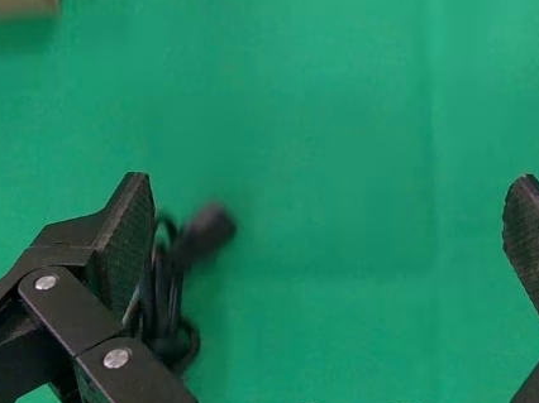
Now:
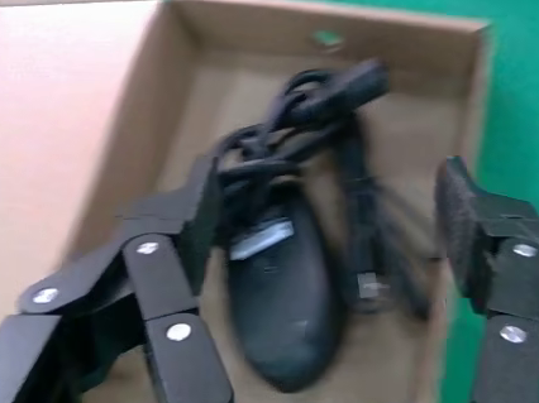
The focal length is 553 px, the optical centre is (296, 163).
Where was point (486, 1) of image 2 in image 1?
out of view
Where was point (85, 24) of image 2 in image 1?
out of view
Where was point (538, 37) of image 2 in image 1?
out of view
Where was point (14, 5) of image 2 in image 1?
out of view
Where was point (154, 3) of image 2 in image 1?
out of view
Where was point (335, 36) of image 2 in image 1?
out of view
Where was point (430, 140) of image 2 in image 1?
out of view
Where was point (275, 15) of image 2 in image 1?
out of view
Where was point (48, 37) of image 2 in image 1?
out of view
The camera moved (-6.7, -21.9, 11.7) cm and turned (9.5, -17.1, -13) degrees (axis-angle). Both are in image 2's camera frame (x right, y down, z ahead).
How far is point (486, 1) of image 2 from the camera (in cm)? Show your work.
Same point in image 1: out of view, so can't triangulate
Depth by eye ≈ 32.7 cm
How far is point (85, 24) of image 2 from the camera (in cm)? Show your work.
Same point in image 1: out of view, so can't triangulate
Depth by eye ≈ 33.5 cm
